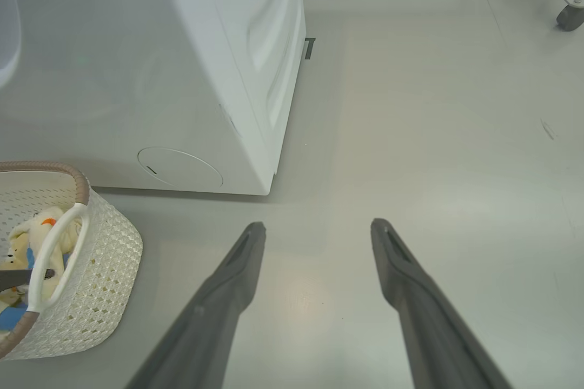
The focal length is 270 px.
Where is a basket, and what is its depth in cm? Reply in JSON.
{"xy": [70, 322], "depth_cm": 26.1}
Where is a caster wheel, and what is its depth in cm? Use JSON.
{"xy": [572, 17], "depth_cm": 54.7}
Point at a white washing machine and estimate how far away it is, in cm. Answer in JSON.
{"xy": [135, 89], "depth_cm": 22.8}
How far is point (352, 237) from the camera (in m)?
0.380
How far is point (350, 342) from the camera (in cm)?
31.9
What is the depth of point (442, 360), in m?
0.059
